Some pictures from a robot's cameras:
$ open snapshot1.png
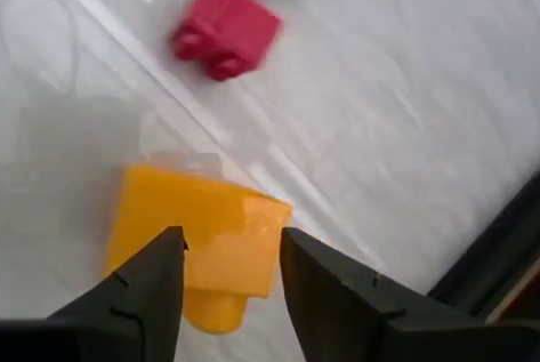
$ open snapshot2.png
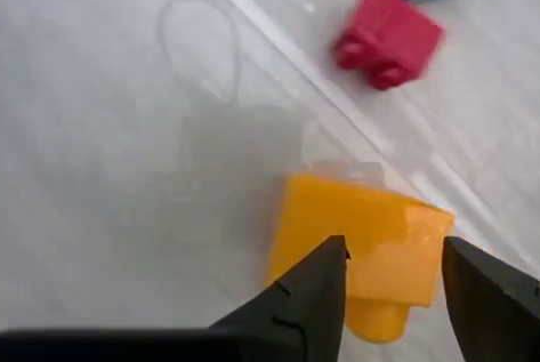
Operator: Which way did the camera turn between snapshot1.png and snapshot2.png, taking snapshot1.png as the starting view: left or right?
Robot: left
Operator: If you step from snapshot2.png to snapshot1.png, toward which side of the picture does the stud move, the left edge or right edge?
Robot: left edge
